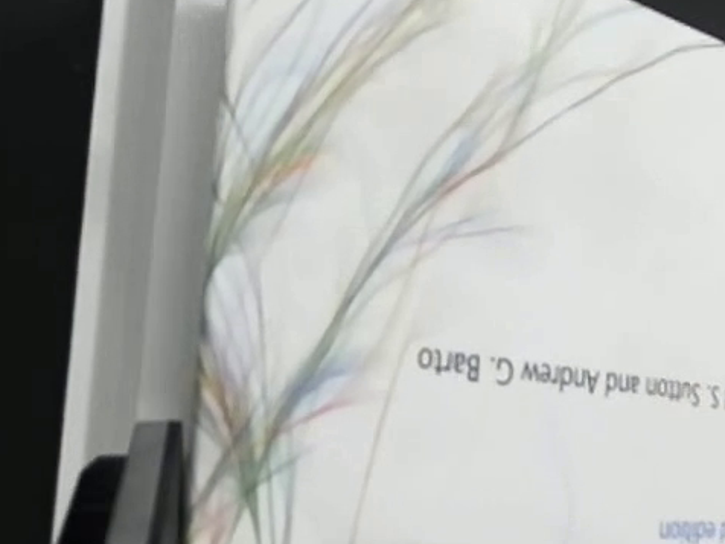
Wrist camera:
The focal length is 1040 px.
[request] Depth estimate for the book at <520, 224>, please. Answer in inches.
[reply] around 8.4 in
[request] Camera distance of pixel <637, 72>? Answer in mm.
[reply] around 236 mm
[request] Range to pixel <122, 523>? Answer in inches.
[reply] around 4.8 in
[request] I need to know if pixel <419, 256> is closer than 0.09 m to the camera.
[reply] no
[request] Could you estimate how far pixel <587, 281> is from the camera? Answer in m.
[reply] around 0.225 m
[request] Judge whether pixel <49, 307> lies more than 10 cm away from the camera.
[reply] yes
